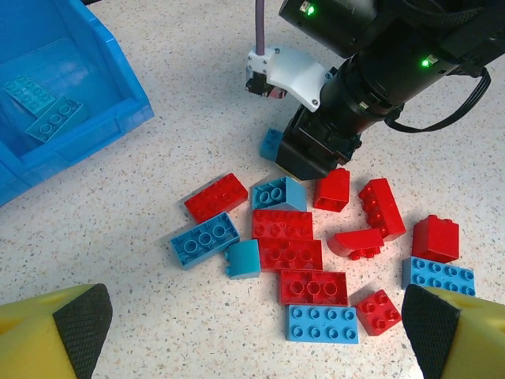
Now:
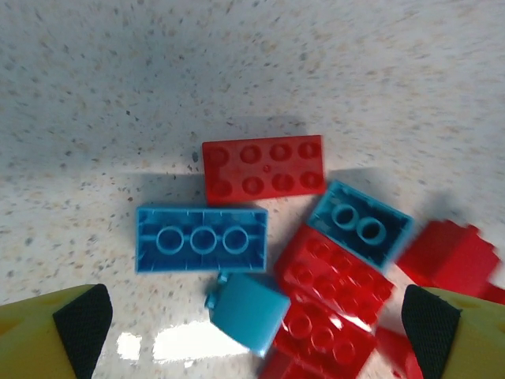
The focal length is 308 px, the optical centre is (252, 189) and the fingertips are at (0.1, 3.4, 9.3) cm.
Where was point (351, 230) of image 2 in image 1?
[269, 200]
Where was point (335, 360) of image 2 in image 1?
[303, 261]
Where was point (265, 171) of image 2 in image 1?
[214, 198]
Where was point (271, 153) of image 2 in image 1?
[213, 190]
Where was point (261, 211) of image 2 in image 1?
[222, 213]
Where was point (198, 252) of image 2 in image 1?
[205, 244]
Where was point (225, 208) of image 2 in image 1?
[206, 220]
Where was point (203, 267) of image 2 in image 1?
[211, 249]
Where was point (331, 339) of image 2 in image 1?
[294, 252]
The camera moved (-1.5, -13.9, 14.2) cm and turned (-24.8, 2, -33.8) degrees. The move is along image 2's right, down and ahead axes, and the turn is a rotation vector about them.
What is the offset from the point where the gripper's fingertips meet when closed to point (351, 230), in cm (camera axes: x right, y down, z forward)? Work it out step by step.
Same point in image 1: (269, 200)
Lens distortion: small
With the camera's turn undone = (269, 200) rotated by (24.8, -2, 33.8) degrees = (291, 74)
Shift in y = 74 - 230 = -156 px
Pixels from centre = 74 - 189 = -115 px
Depth = (focal length * move down - pixels from centre * move ahead) / shift = (308 * (-13.9) - (-115) * 14.2) / (-156) = (-4281.2 - (-1633)) / (-156) = -2648.2 / (-156) = 17.0 cm
Right of the camera = (x - centre x) * depth / focal length = (351 - 252) * 17.0 / 308 = 5.5 cm
Down from the camera = (y - centre y) * depth / focal length = (230 - 189) * 17.0 / 308 = 2.3 cm
From the fingertips = (right, down, depth) - fingertips = (5.5, 2.3, 17.0) - (0.1, 3.4, 9.3) = (5.4, -1.1, 7.7) cm
Between the fingers? no
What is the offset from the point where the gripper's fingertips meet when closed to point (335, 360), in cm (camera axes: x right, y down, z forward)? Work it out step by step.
Same point in image 1: (303, 261)
Lens distortion: small
With the camera's turn undone = (303, 261) rotated by (24.8, -2, 33.8) degrees = (282, 146)
Shift in y = 146 - 360 = -214 px
Pixels from centre = 146 - 189 = -43 px
Depth = (focal length * move down - pixels from centre * move ahead) / shift = (308 * (-13.9) - (-43) * 14.2) / (-214) = (-4281.2 - (-610.6)) / (-214) = -3670.6 / (-214) = 17.2 cm
Right of the camera = (x - centre x) * depth / focal length = (335 - 252) * 17.2 / 308 = 4.6 cm
Down from the camera = (y - centre y) * depth / focal length = (360 - 189) * 17.2 / 308 = 9.5 cm
From the fingertips = (right, down, depth) - fingertips = (4.6, 9.5, 17.2) - (0.1, 3.4, 9.3) = (4.5, 6.1, 7.9) cm
Between the fingers? no
